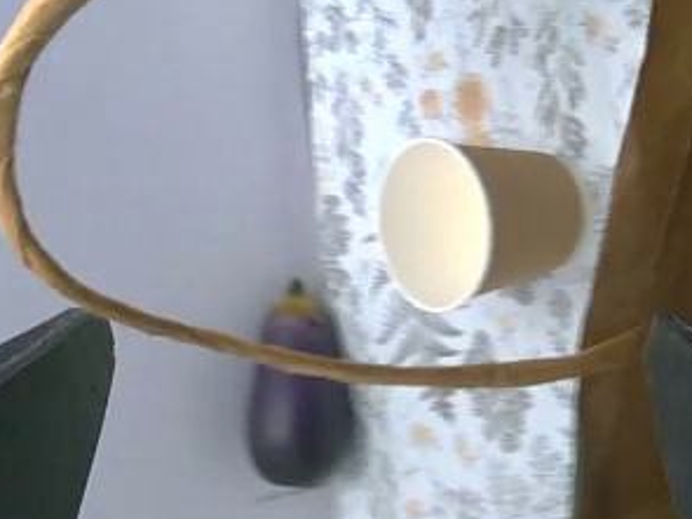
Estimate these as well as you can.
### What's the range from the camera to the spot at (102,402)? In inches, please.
5.9 inches.

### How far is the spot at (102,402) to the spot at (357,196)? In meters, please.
0.520 meters.

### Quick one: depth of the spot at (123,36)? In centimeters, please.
65.2 centimeters.

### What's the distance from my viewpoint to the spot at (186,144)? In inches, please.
26.8 inches.

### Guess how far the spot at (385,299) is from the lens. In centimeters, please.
65.0 centimeters.

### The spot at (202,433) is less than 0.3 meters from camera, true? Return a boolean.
False

